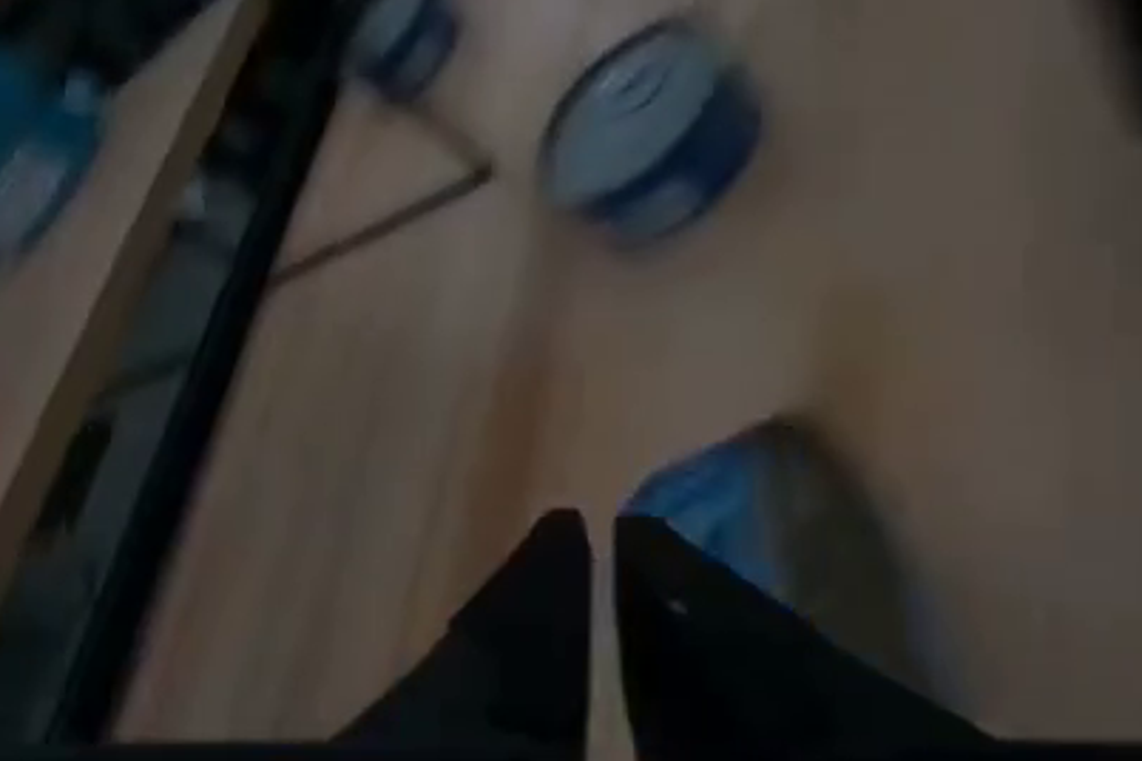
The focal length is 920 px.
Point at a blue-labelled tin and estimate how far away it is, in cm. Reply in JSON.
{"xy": [649, 146], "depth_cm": 33.4}
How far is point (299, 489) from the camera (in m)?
0.449
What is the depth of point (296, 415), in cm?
48.7
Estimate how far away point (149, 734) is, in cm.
43.5
